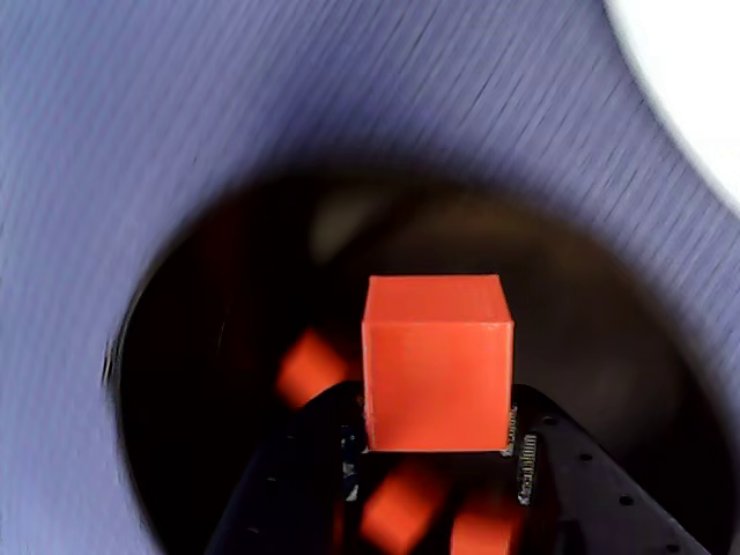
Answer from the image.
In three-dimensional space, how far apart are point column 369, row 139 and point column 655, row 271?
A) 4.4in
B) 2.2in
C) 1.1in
A
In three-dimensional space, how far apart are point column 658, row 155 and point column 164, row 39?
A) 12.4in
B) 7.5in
B
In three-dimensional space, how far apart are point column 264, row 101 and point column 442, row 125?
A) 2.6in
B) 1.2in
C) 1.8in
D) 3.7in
A
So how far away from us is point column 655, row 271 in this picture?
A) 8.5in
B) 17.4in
A
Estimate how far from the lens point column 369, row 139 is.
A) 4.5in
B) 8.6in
B
